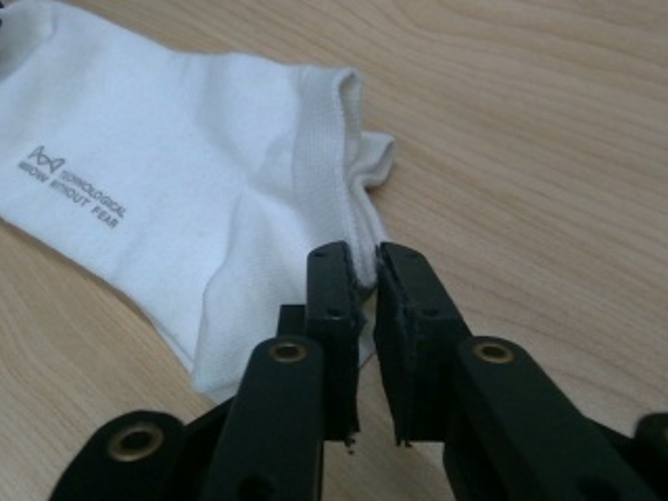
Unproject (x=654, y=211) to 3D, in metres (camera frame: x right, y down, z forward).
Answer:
(0.091, -0.011, 0.130)

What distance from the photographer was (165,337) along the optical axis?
112mm

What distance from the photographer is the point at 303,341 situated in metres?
0.07

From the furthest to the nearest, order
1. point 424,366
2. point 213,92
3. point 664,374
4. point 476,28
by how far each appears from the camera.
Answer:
point 476,28 > point 213,92 > point 664,374 > point 424,366

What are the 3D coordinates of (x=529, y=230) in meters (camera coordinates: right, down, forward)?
(0.056, -0.006, 0.130)

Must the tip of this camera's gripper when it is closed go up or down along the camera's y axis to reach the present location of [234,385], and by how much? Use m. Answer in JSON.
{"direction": "down", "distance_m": 0.022}

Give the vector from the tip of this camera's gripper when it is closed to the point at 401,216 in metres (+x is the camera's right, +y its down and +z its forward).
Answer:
(0.014, -0.017, 0.023)

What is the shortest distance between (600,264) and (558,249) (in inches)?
0.44

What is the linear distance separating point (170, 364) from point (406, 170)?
0.292 feet

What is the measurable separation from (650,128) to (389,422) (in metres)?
0.12

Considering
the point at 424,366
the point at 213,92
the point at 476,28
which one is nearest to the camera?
the point at 424,366

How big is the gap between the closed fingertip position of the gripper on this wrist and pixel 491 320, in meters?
0.04

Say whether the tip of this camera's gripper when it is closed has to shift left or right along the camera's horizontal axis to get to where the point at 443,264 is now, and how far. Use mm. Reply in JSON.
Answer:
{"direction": "right", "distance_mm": 25}

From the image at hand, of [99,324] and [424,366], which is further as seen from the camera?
[99,324]

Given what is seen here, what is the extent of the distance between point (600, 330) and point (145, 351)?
0.12m

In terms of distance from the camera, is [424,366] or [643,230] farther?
[643,230]

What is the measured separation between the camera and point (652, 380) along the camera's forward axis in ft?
0.36

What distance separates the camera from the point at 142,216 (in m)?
0.13

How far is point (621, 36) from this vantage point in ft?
0.52

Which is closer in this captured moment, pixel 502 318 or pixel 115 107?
pixel 502 318

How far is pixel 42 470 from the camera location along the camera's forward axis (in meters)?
0.11

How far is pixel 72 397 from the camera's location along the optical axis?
119 millimetres

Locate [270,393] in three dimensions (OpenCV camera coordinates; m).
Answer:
(-0.008, 0.019, 0.060)

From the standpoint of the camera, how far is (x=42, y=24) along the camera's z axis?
0.536ft

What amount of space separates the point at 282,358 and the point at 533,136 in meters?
0.12

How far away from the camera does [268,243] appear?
109mm

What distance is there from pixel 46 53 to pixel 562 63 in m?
0.18
